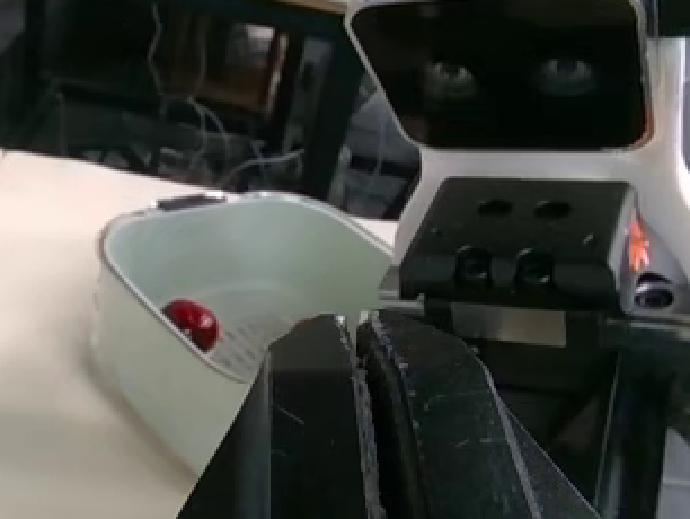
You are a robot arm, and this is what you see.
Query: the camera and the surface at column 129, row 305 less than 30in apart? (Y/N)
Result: Y
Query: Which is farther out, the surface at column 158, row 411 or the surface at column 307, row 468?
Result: Comparing the surface at column 158, row 411 with the surface at column 307, row 468, the object at greater depth is the surface at column 158, row 411.
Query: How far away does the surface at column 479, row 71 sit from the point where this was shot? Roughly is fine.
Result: The surface at column 479, row 71 appears at a camera distance of 5in.
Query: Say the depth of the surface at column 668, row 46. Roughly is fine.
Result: Looking through the camera, the surface at column 668, row 46 is about 5in away.
